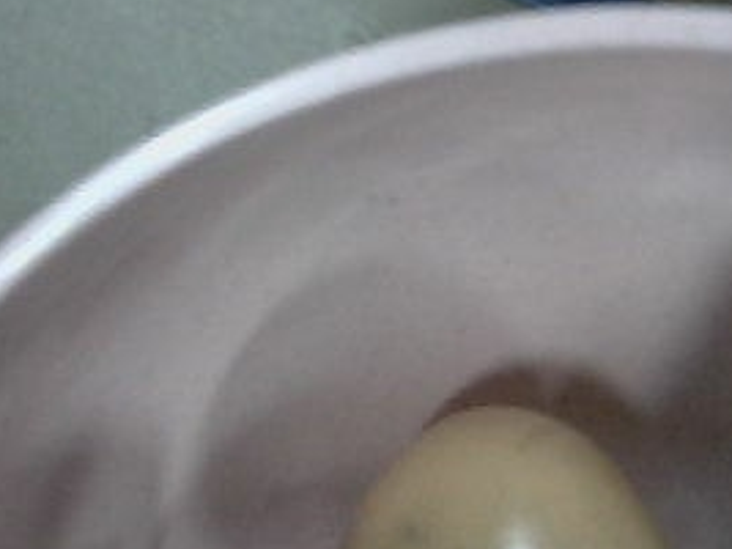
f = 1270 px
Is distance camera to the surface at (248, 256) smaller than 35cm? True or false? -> true
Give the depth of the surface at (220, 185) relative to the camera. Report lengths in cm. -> The camera is 11.3cm from the surface at (220, 185).
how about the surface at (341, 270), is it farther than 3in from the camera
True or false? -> true
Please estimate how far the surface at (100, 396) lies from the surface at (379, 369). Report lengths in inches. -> About 1.5in apart.
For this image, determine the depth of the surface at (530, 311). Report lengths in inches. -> 6.4in, roughly.
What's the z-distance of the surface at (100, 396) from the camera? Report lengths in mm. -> Roughly 141mm from the viewpoint.
